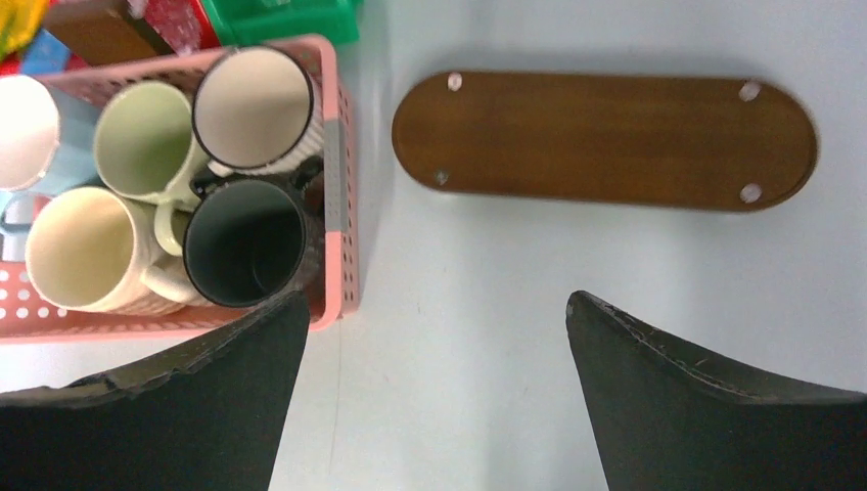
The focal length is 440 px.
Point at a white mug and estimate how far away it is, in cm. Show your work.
Location: (100, 268)
Opposite edges: (118, 196), (118, 313)
Size in pixels = 313 - 196 = 117 px
Real size ≈ 8.6 cm
Distance = focal length * real size / size in pixels = 440 * 8.6 / 117 = 32.3 cm
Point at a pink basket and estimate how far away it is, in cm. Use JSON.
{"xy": [34, 322], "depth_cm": 36.0}
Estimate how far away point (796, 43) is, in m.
0.337
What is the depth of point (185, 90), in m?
0.367
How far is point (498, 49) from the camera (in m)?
0.375
